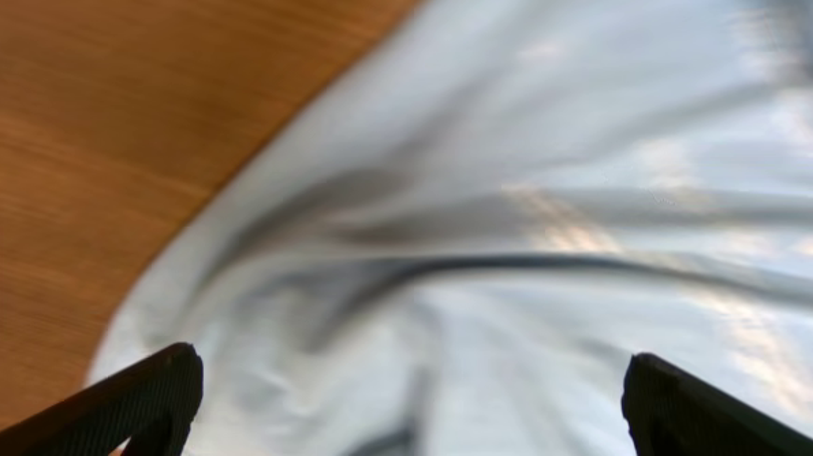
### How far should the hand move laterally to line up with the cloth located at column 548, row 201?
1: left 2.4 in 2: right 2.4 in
2

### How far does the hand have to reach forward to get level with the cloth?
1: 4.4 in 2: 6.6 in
1

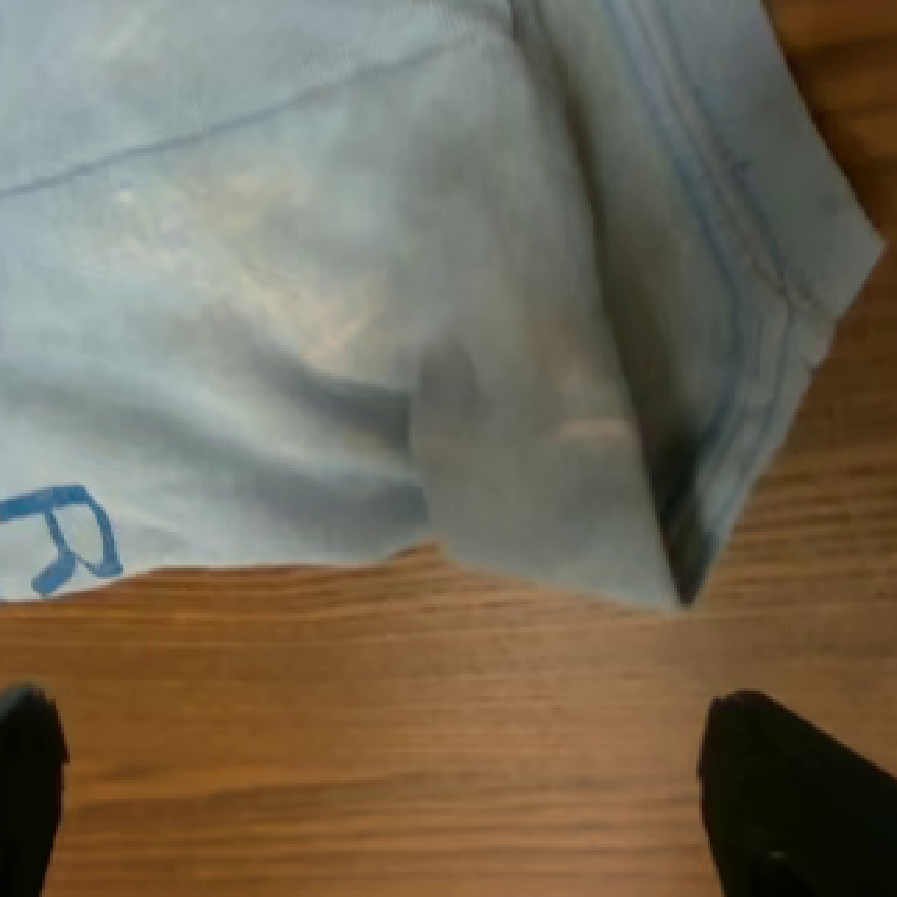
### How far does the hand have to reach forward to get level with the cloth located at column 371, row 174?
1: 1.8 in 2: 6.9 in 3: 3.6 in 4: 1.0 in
3

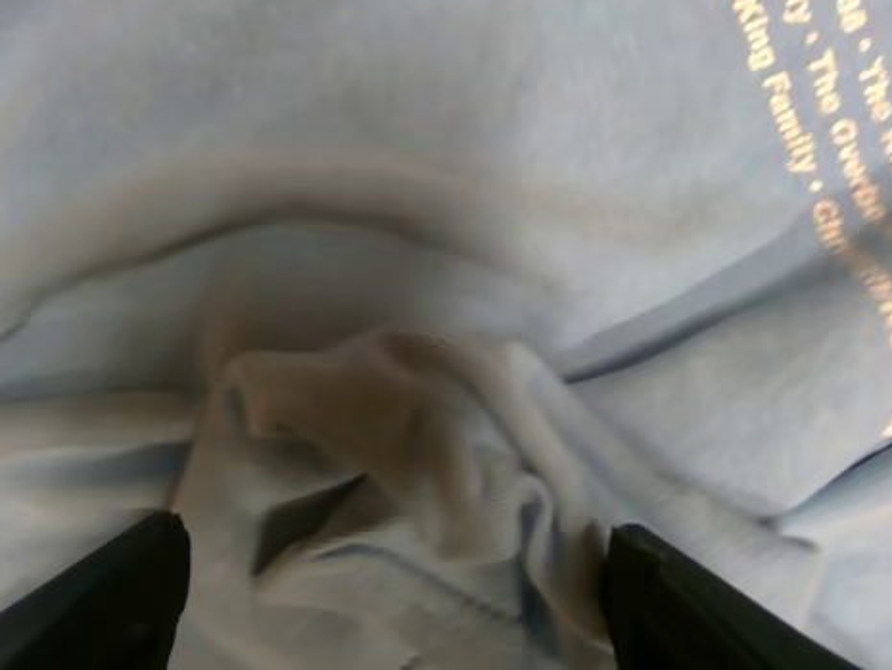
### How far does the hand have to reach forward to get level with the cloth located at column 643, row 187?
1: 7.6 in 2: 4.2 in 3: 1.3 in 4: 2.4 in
4

